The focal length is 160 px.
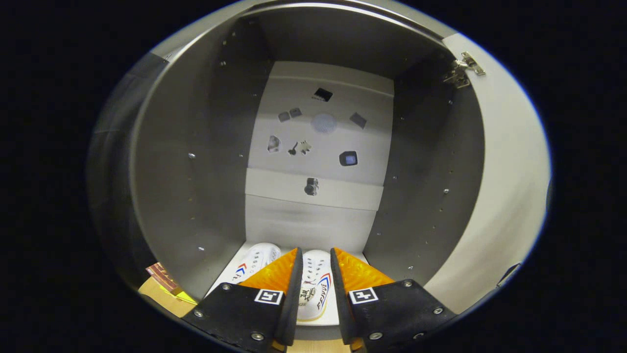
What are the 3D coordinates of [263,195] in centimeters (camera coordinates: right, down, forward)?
(-12.8, 3.4, 36.0)

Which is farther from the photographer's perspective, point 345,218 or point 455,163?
point 345,218

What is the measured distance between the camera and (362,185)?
0.37 metres

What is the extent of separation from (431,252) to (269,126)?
0.42m

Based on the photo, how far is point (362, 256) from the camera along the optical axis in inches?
15.12

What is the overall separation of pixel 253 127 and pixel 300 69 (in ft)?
0.73

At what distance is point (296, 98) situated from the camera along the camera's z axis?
0.34 m

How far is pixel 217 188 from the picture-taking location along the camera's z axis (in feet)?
0.75

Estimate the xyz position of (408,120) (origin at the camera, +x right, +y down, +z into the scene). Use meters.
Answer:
(0.196, -0.155, 0.283)

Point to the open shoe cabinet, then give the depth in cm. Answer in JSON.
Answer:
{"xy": [186, 162], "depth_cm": 14.0}

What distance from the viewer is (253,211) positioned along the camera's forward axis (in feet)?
1.20

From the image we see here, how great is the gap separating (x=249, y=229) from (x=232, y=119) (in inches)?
11.90

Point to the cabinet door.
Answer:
(509, 171)

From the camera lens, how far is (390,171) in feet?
1.15

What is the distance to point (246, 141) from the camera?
31.1 cm

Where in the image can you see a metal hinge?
[463,66]

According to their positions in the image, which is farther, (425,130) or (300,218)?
(300,218)

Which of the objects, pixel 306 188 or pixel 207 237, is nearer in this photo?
pixel 207 237

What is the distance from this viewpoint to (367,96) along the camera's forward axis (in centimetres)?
34.4

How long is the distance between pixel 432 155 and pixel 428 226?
128mm

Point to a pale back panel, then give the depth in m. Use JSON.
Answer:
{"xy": [318, 147], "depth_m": 0.357}
